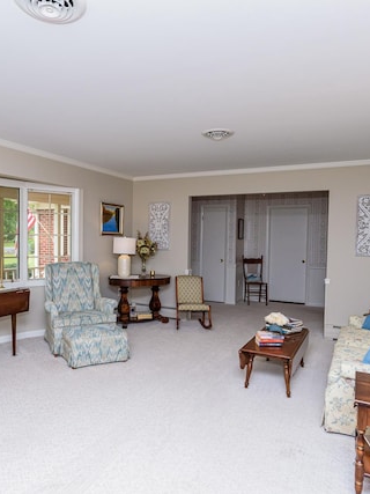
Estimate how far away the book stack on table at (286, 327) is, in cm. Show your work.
Opposite edges: (263, 329), (303, 325)
True span ~ 40.1 cm
Span in pixels = sqrt((303 - 263)**2 + (329 - 325)**2) = 40 px
Focal length ~ 390 px
Depth = focal length * true span / span in pixels = 390 * 40.1 / 40 = 391.0 cm
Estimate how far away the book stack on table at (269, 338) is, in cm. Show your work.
Opposite edges: (254, 338), (284, 338)
True span ~ 27.1 cm
Span in pixels = 284 - 254 = 30 px
Depth = focal length * true span / span in pixels = 390 * 27.1 / 30 = 352.3 cm
